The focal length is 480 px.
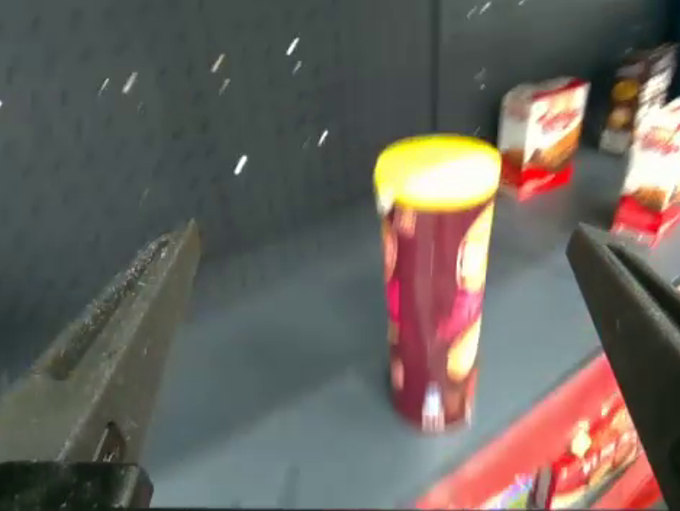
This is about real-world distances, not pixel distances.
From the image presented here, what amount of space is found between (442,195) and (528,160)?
41.6cm

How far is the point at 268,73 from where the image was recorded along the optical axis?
43.5 centimetres

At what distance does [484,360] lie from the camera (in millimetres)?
416

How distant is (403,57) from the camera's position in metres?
0.506

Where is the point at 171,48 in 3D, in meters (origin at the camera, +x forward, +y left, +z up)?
(0.379, 0.133, 0.163)

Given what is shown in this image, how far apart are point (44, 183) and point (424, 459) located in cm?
36.2

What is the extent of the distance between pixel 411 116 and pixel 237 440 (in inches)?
15.49

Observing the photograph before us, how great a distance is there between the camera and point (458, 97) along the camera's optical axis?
0.583 metres

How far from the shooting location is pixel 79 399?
0.072 m

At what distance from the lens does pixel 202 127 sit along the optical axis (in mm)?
426

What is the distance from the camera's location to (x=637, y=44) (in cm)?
76.5

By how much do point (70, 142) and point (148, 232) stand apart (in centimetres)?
10.7

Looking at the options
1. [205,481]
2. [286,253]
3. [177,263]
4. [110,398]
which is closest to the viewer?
[110,398]

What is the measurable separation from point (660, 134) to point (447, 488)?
17.14 inches

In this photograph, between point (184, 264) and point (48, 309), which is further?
point (48, 309)

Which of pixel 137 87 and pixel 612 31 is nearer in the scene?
pixel 137 87

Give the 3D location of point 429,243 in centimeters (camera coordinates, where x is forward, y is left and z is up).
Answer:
(28.7, -5.4, 0.7)

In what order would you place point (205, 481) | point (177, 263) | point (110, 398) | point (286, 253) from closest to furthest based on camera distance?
point (110, 398)
point (177, 263)
point (205, 481)
point (286, 253)

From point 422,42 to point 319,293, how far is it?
0.289 meters

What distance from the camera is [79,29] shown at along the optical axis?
1.119 ft

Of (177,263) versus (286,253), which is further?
(286,253)

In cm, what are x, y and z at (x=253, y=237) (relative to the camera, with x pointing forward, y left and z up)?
(52.3, 9.5, 1.9)

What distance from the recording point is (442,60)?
21.18 inches
